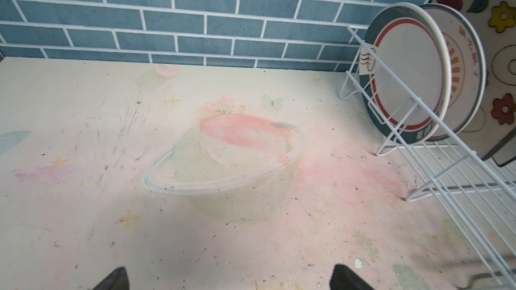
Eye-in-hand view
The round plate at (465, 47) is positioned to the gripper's right.
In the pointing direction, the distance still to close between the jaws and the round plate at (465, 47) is 21.2 cm.
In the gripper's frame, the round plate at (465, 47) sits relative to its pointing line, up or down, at 8.0 cm up.
